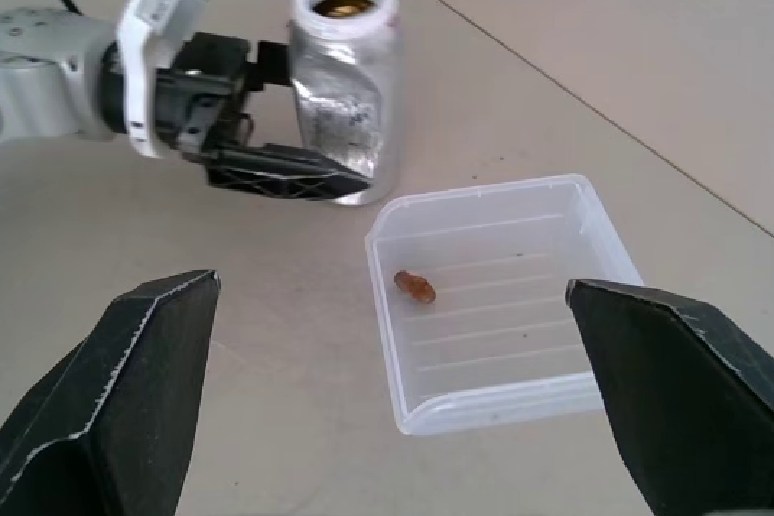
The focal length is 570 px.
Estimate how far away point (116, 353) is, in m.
0.07
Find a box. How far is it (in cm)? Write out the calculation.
Position in the image: (491, 354)
Endpoints: (492, 185), (526, 419)
Span in pixels = √((526 - 492)² + (419 - 185)²) = 236 px
Real span ≈ 10.5 cm
Depth = focal length · real span / span in pixels = 570 · 10.5 / 236 = 25.4 cm
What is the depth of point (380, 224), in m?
0.27
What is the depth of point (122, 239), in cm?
31.2
